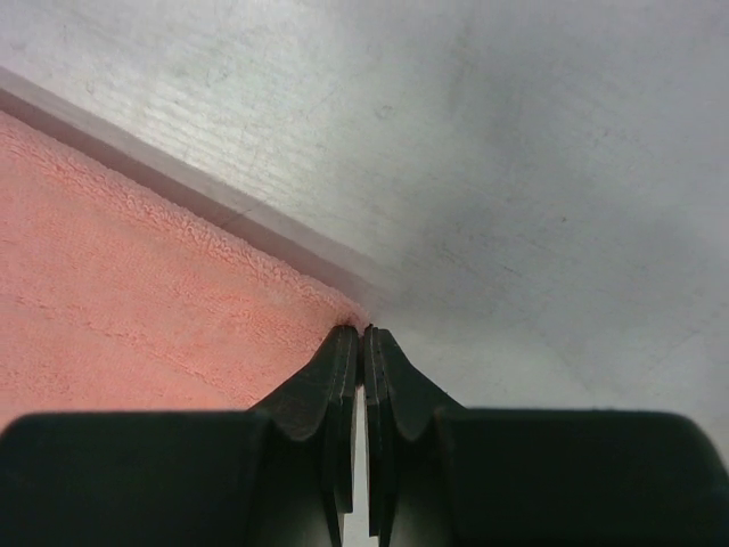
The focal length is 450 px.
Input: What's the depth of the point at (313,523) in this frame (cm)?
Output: Around 6.1 centimetres
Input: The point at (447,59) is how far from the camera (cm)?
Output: Around 12.2 centimetres
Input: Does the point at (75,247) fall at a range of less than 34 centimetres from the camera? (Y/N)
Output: Y
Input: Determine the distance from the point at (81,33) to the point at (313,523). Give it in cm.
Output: Around 13.6 centimetres
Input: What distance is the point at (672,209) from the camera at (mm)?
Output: Around 141 millimetres
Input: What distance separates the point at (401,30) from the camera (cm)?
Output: Around 11.8 centimetres
